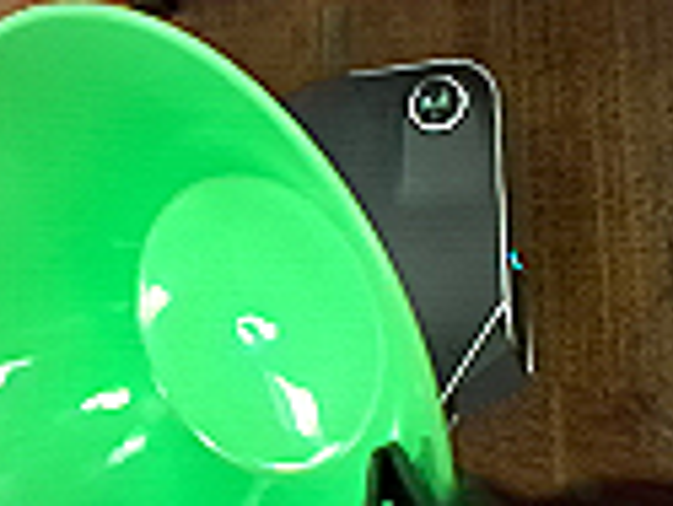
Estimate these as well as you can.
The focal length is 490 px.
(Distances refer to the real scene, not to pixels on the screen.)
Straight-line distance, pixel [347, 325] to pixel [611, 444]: 25.3 inches.
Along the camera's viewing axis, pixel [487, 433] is 27.1 inches out.
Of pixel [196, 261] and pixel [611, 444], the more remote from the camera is pixel [611, 444].
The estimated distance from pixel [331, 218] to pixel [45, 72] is 3.8 inches.
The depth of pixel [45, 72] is 5.8 inches.
